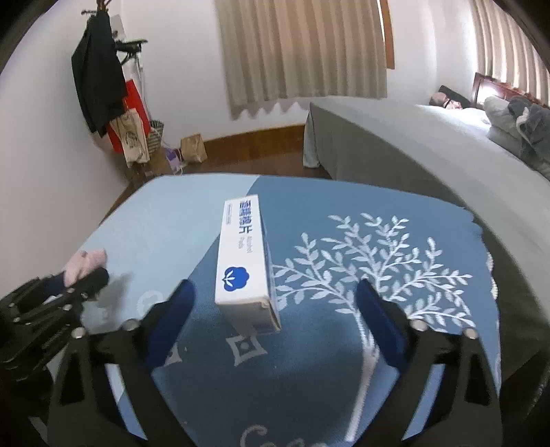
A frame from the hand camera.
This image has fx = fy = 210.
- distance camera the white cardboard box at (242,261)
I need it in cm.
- 12.9 centimeters
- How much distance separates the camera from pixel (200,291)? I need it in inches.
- 7.0 inches
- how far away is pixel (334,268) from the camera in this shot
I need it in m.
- 0.182 meters
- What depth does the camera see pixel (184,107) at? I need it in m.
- 1.568 meters
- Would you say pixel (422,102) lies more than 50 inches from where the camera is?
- Yes
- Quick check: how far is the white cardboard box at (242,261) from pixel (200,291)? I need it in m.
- 0.078 meters
